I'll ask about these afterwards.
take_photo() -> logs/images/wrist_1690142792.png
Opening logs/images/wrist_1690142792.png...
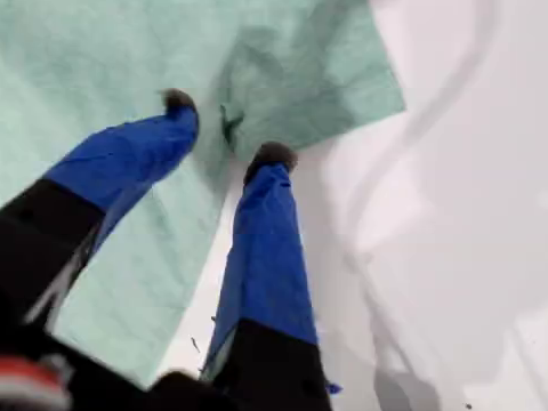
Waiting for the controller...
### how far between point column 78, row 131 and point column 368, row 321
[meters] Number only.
0.188

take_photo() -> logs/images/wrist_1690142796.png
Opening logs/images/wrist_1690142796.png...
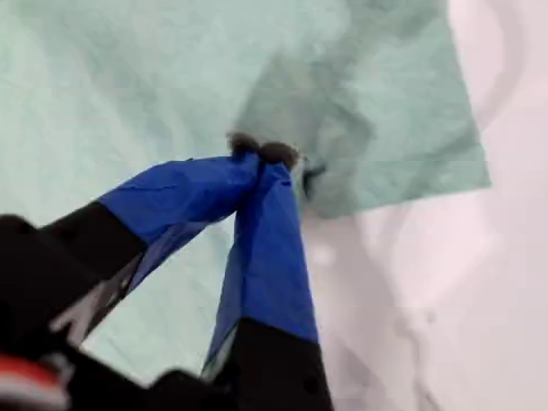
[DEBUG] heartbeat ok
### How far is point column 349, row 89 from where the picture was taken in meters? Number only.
0.288

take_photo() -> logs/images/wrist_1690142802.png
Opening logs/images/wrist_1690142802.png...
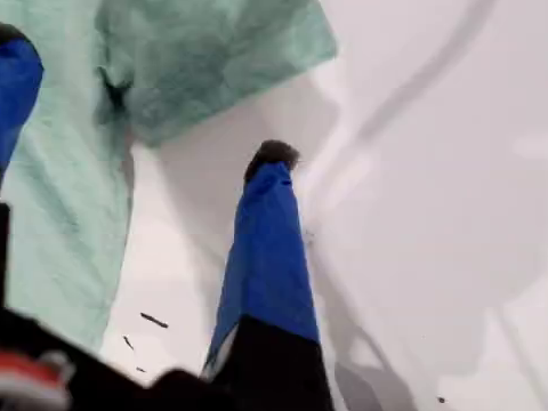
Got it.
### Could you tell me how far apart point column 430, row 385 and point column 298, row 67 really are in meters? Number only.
0.152

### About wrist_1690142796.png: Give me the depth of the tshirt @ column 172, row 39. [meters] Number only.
0.313

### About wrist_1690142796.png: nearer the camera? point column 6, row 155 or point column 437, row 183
point column 437, row 183

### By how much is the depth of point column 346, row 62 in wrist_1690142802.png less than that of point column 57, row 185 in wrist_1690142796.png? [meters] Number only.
0.161

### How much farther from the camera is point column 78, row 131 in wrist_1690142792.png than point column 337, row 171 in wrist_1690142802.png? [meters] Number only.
0.087

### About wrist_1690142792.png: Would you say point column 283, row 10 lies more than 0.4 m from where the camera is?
No.

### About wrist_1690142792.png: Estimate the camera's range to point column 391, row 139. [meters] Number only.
0.267

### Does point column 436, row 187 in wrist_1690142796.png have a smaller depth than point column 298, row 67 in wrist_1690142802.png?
No.

